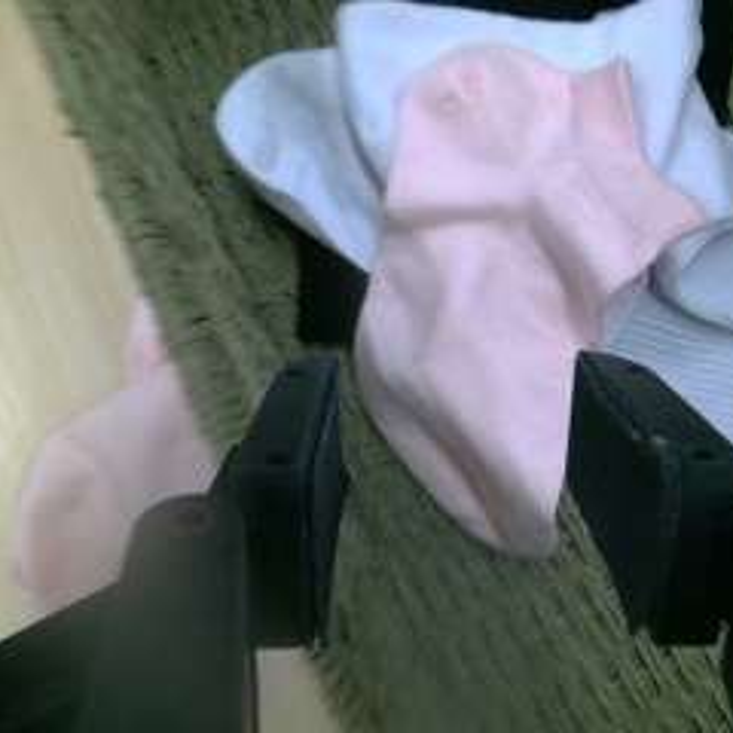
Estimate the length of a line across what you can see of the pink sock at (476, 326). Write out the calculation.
Physical size ≈ 14.1 cm
Opposite edges: (410, 470), (593, 73)
Size in pixels = √((593 − 410)² + (470 − 73)²) = 437 px
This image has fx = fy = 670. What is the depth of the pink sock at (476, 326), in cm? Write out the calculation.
Distance = focal length × physical size / size in pixels = 670 × 14.1 / 437 = 21.6 cm
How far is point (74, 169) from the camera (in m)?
0.262
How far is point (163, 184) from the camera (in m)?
0.172
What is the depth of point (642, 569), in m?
0.077
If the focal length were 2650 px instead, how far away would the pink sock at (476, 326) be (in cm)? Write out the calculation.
Distance = focal length × physical size / size in pixels = 2650 × 14.1 / 437 = 85.5 cm
